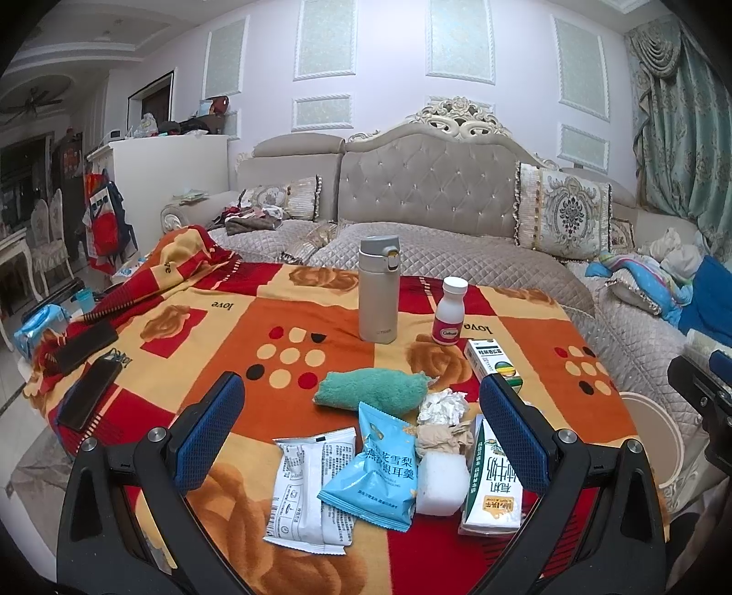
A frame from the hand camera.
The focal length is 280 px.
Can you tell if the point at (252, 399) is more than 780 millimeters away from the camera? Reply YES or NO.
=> NO
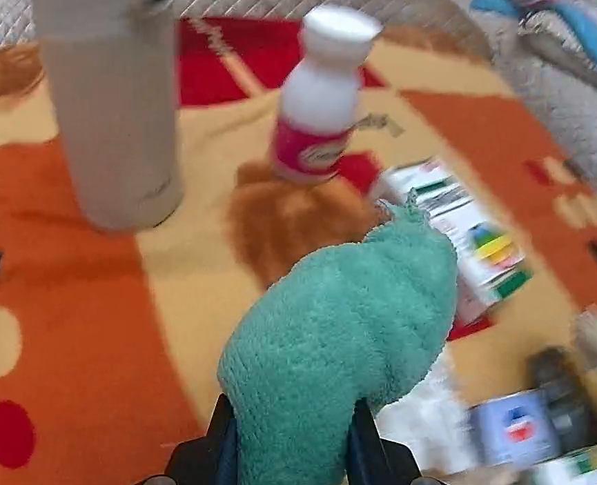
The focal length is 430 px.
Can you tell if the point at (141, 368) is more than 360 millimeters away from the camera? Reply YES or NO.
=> NO
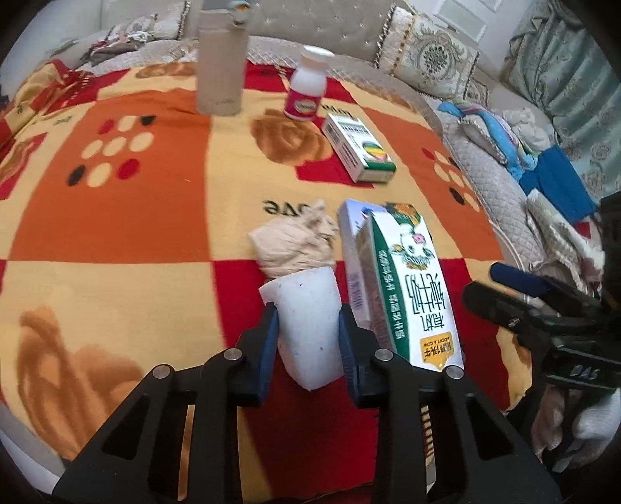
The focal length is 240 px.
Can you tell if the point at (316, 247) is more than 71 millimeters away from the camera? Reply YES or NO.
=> YES
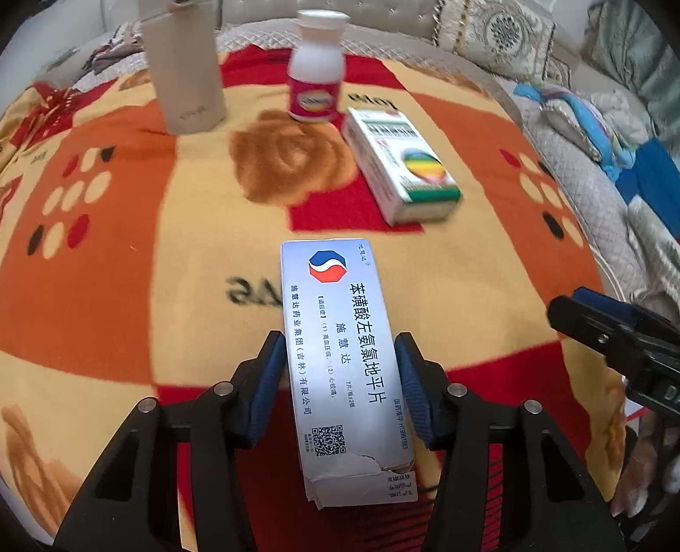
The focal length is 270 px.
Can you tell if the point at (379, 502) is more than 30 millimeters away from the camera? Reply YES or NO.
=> YES
